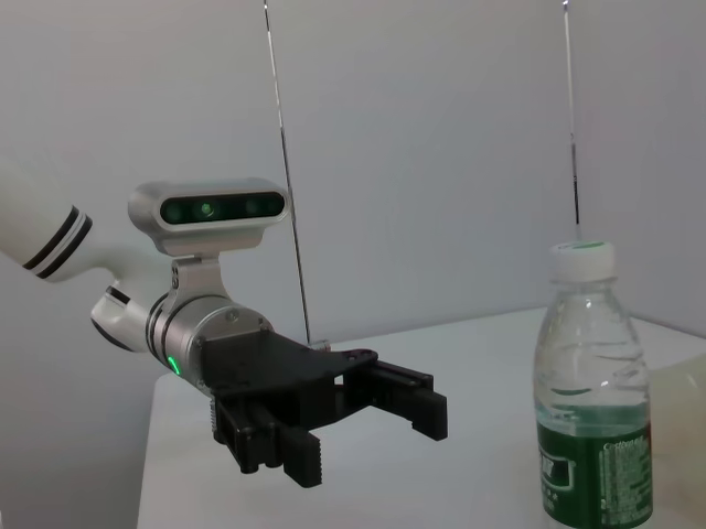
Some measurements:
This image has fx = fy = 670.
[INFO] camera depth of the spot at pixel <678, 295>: 0.78 m.
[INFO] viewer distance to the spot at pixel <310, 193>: 0.85 m.
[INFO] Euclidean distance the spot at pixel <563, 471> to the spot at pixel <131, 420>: 0.62 m.
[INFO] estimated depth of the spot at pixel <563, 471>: 0.36 m.
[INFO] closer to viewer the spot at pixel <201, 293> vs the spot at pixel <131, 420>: The spot at pixel <201, 293>.
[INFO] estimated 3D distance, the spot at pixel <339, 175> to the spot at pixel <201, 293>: 0.50 m.
